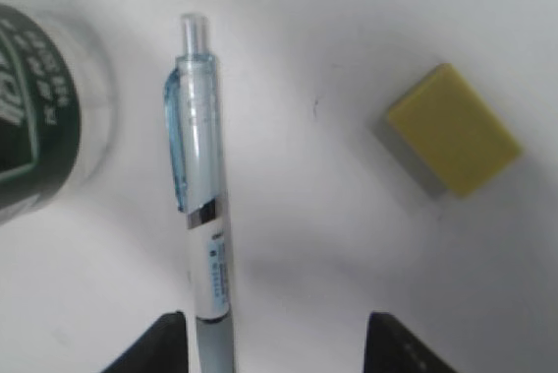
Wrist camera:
Q1. Sideways, where's the bottle compared to the fingertips in centimeters? Roughly is fine.
A1. left by 5 centimeters

Q2. The grey-blue pen — how much sideways and how much up or down to line up in centimeters? Roughly is fine.
A2. left by 2 centimeters, then up by 5 centimeters

